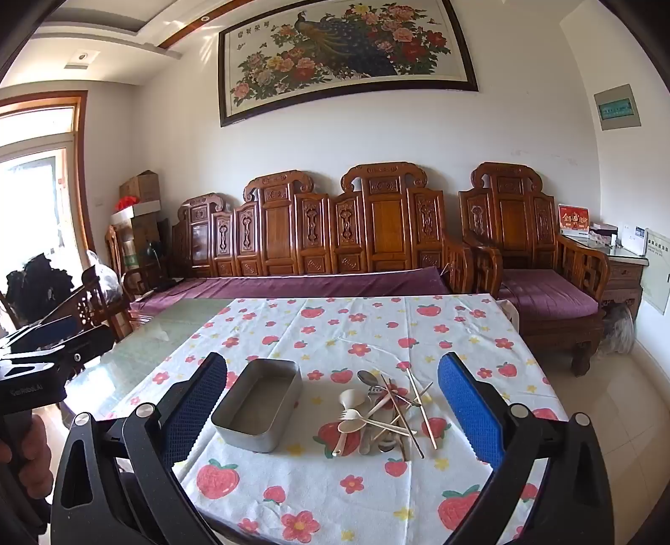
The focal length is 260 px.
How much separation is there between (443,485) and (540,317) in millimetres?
887

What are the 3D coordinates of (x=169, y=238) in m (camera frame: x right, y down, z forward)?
(-1.460, -0.318, 1.955)

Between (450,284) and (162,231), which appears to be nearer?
(450,284)

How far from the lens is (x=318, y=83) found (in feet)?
4.542

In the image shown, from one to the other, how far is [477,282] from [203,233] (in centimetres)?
188.8

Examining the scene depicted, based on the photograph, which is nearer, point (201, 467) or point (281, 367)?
point (201, 467)

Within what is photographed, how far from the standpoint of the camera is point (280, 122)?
1.543 meters

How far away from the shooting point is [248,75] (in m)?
1.439

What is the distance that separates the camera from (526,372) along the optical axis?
435 millimetres

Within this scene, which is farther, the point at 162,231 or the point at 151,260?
the point at 162,231

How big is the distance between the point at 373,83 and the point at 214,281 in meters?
1.725

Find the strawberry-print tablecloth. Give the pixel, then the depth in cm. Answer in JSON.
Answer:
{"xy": [335, 484], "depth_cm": 29.2}

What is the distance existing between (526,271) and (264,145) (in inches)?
74.05

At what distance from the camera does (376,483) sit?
0.286 metres

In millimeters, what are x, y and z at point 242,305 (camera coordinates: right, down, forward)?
(-368, 127, 986)

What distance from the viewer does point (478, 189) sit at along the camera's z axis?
1.343 m

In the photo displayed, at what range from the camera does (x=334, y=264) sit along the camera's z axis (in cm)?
160.5

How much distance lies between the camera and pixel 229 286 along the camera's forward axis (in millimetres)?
1576
